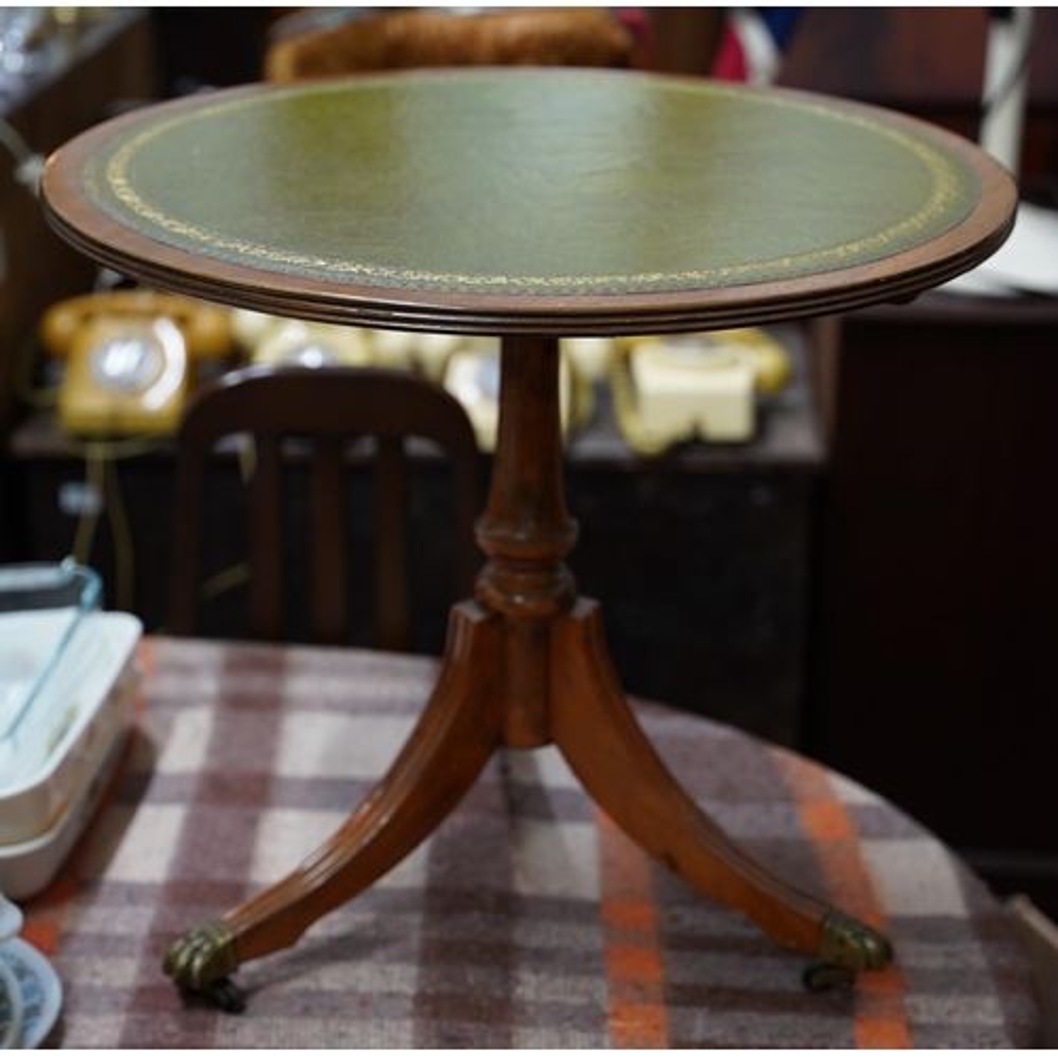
(1) In this picture, how far from the camera is the tripod leg seen at 377,819? Tell me briefly.
Solution: Somewhere near 4.6 feet.
(2) how far away is the point at 684,257 from the camera in this shot
Tell me briefly.
Solution: 3.9 feet.
(3) How far is the brass claw foot seen at 845,951 from where the picture was taken? Tell me briefly.
Solution: 4.4 feet from the camera.
(4) Find the depth of the point at 269,231. Tell me briefly.
Solution: Roughly 4.0 feet.
